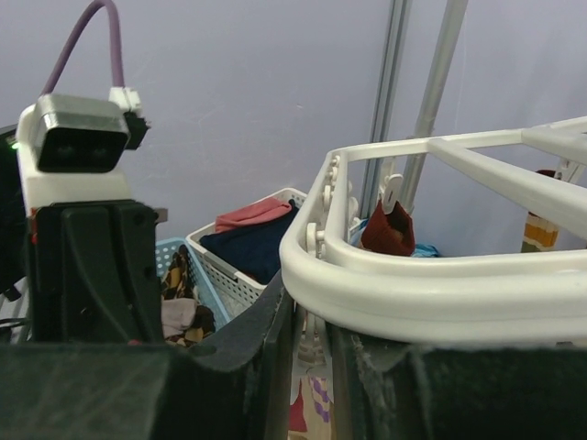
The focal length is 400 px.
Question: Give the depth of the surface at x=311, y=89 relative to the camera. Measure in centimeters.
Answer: 81.4

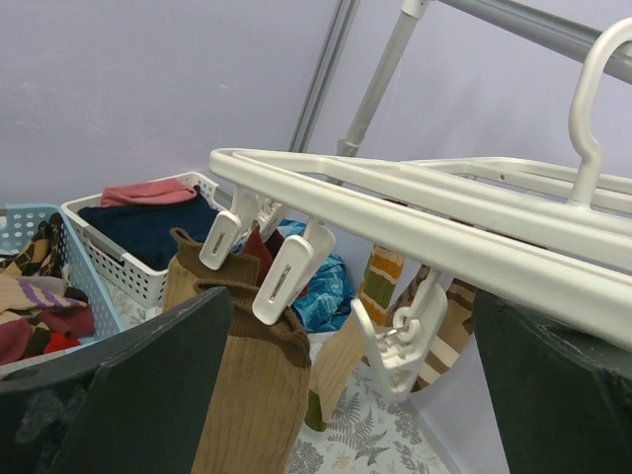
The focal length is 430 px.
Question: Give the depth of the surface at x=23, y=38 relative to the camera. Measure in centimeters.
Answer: 65.4

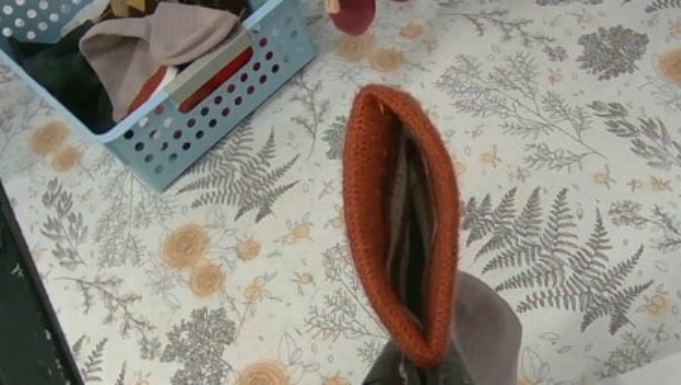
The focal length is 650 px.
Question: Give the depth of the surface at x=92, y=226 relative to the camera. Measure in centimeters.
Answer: 58.7

